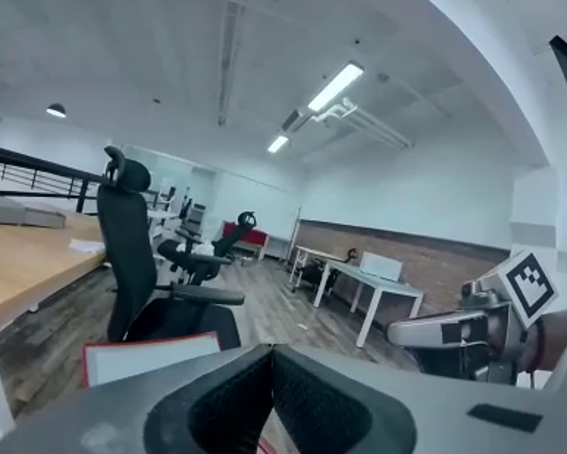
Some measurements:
What's the range from the camera to the surface at (175,41) (centimetres)? Tell me briefly.
Answer:
The camera is separated from the surface at (175,41) by 283cm.
Which of the surface at (262,47) or the surface at (279,243) is the shorter distance from the camera? Use a full sentence.
Answer:
Of the surface at (262,47) and the surface at (279,243), the shallower in depth is the surface at (262,47).
Depth estimate for the surface at (260,116), please. In centimetres, please. Use a full sentence.
Answer:
The distance between the lens and the surface at (260,116) is 488cm.
How far away does the surface at (204,132) sit from the point where this was shot (centimetres)? Use a full sentence.
Answer:
In camera coordinates, the surface at (204,132) has a depth of 560cm.
Next, the distance between the surface at (260,116) and the surface at (175,41). In centimetres, please. Use a full sentence.
Answer:
In the real scene, the surface at (260,116) and the surface at (175,41) are separated by 243cm, point to point.
What is the distance between the camera and the surface at (201,196) (centimetres)? Use a full sentence.
Answer:
The range from the camera to the surface at (201,196) is 617cm.
